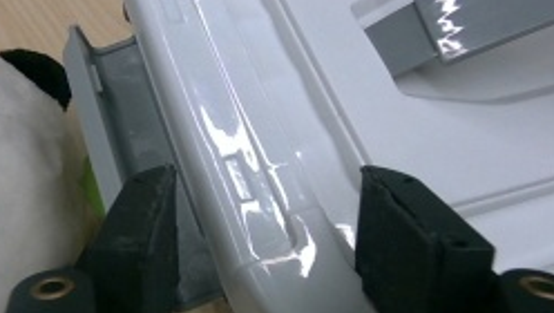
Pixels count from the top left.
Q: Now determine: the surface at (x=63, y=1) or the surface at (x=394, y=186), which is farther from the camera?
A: the surface at (x=63, y=1)
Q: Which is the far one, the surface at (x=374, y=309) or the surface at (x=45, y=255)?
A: the surface at (x=45, y=255)
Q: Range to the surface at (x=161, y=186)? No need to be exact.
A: roughly 89 mm
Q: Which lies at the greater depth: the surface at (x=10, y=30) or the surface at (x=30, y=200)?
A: the surface at (x=10, y=30)
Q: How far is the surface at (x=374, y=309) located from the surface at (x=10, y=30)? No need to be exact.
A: roughly 261 mm
